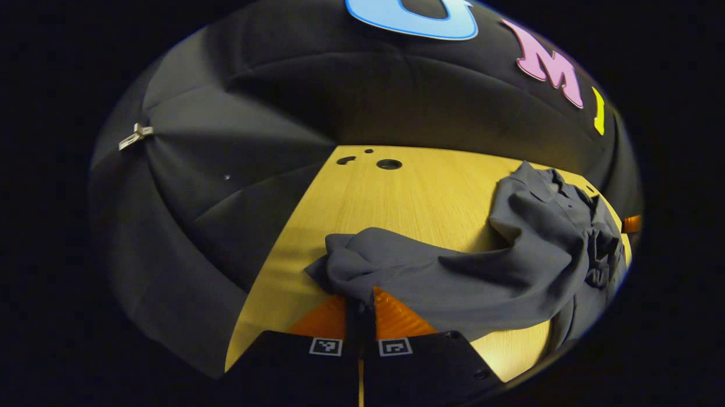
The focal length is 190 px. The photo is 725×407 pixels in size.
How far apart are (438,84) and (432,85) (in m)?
0.014

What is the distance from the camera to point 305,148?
1.385 ft

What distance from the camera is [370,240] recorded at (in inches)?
7.56

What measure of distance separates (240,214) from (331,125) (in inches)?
12.99

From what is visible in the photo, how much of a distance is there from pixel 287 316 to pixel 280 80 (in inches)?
17.99

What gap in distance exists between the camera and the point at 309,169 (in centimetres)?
45.0

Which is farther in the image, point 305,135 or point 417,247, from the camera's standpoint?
point 305,135

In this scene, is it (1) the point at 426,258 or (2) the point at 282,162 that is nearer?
(1) the point at 426,258

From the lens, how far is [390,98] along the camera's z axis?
13.14 inches

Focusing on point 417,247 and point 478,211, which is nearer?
point 417,247

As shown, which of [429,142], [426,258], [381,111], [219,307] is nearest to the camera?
[426,258]

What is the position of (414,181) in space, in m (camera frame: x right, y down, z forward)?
(0.095, -0.047, 0.329)

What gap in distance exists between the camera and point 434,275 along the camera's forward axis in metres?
0.163

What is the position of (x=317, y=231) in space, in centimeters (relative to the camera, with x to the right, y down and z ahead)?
(-6.0, 4.3, 24.2)

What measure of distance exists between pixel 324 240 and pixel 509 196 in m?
0.319

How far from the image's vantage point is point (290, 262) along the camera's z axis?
20.0 centimetres

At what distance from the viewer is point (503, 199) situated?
0.841ft

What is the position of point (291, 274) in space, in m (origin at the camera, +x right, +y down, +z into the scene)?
(-0.080, 0.091, 0.186)

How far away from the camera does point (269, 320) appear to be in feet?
0.441

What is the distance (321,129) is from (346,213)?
0.273m

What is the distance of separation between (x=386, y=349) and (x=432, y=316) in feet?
0.286

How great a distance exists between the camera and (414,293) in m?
0.146

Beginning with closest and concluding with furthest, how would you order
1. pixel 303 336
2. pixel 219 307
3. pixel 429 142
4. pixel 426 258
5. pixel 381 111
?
pixel 303 336 < pixel 426 258 < pixel 219 307 < pixel 381 111 < pixel 429 142
